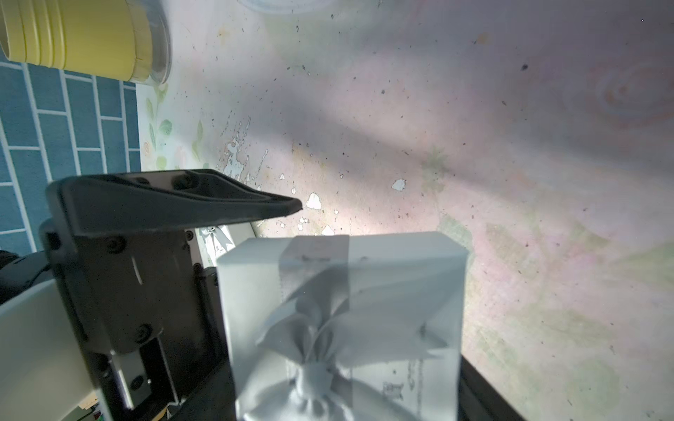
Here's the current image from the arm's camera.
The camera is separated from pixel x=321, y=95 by 236 millimeters.
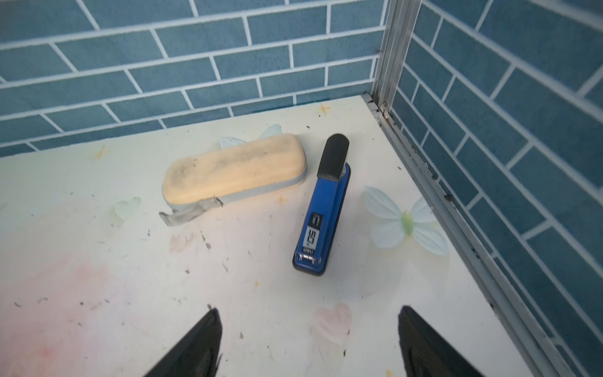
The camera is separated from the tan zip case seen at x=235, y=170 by 266 millimeters.
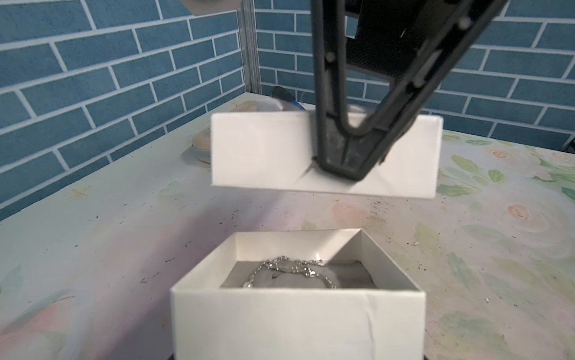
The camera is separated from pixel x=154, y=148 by 463 millimeters.
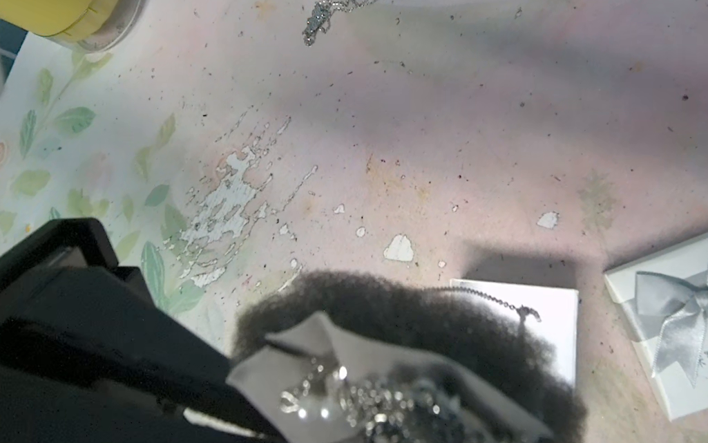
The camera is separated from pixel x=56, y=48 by 501 millimeters.
